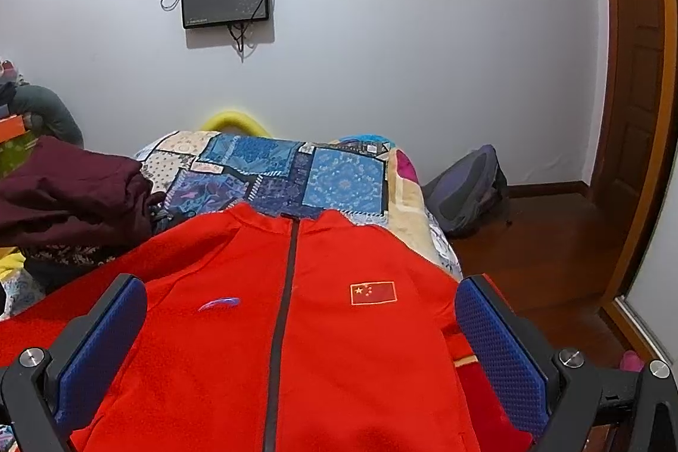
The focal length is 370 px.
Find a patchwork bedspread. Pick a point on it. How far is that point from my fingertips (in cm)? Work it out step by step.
Where the fingertips would meet: pixel (301, 277), depth ≈ 12.9 cm
Patchwork bedspread: pixel (363, 178), depth ≈ 91.6 cm
Ahead = object depth - fingertip depth = 91.6 - 12.9 = 78.7 cm
Right of the fingertips ≈ 16.4 cm
Down from the fingertips ≈ -3.1 cm
Total distance = sqrt(ahead^2 + right^2 + down^2) = sqrt(78.7^2 + 16.4^2 + (-3.1)^2) = 80.5 cm
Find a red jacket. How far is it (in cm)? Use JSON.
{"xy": [291, 418], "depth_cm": 24.7}
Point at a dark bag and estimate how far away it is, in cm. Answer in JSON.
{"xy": [469, 189], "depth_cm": 146.3}
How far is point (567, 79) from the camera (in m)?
1.554
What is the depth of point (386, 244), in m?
0.508
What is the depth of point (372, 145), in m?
0.995
